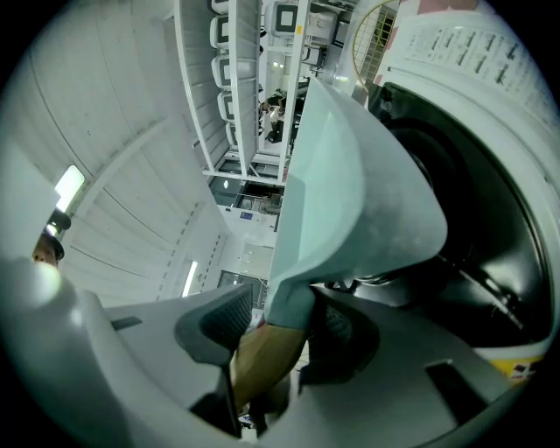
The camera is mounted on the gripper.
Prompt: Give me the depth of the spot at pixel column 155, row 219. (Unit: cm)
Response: Looks like 164 cm.

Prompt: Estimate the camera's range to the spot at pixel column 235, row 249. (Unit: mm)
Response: The spot at pixel column 235, row 249 sits about 4038 mm away.

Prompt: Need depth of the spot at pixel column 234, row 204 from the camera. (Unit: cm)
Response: I'd say 475 cm.

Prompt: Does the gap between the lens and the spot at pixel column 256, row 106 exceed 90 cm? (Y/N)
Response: Y.

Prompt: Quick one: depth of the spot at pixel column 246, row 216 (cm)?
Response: 443 cm, roughly.

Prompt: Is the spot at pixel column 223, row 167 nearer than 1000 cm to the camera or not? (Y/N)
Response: Y.

